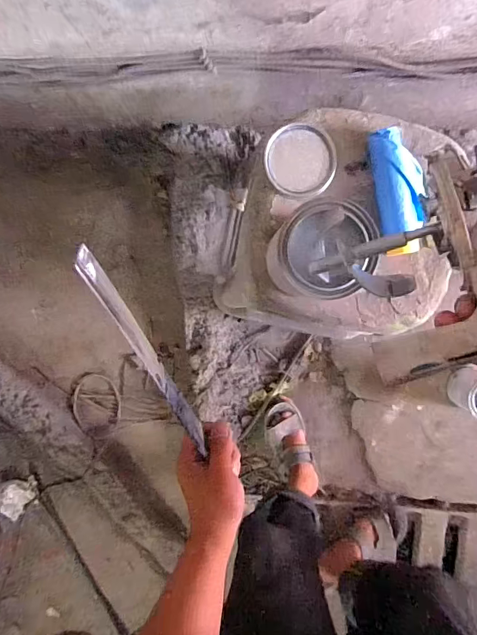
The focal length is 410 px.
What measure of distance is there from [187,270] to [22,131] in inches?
24.43

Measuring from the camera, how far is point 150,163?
114.4cm

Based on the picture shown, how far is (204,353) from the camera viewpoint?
3.610 ft

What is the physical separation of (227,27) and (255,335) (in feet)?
2.294

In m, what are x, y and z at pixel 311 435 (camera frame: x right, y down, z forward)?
(0.206, 0.336, 1.163)

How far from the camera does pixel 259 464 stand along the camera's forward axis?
117.1 centimetres

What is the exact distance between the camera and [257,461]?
3.837 ft

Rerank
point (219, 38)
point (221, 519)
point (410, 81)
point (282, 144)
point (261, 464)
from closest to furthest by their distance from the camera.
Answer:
point (221, 519) < point (282, 144) < point (219, 38) < point (410, 81) < point (261, 464)

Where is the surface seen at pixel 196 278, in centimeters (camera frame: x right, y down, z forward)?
(-10.9, -10.3, 107.4)

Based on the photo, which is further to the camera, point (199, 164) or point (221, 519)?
point (199, 164)

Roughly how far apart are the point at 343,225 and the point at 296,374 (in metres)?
0.755

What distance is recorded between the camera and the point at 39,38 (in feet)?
2.419

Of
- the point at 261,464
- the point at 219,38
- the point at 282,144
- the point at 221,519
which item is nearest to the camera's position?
the point at 221,519

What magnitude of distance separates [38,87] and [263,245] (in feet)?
2.464

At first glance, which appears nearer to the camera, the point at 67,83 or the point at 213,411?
the point at 67,83

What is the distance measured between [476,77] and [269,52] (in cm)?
39.8

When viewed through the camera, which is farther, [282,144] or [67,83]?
[67,83]

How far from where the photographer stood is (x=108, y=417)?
1.187m

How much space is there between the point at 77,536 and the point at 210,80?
130.8cm

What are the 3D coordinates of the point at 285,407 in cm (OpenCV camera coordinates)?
(12.8, 24.7, 111.8)

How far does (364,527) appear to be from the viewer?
42.63 inches

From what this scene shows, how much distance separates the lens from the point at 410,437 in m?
1.116

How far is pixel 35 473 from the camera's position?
48.64 inches
